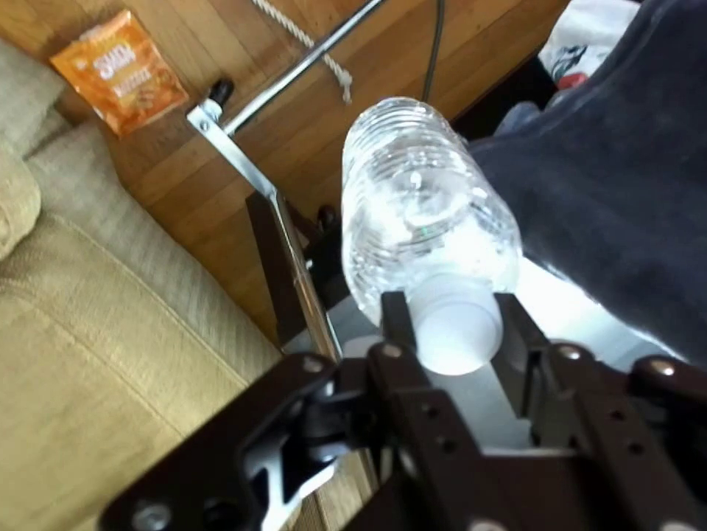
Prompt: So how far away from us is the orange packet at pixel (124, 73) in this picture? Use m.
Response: 0.829 m

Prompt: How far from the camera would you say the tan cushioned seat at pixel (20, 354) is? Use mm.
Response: 522 mm

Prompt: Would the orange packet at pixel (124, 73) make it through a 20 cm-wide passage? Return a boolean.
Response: true

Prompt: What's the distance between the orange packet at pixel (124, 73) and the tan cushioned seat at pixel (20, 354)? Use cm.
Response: 49.0 cm

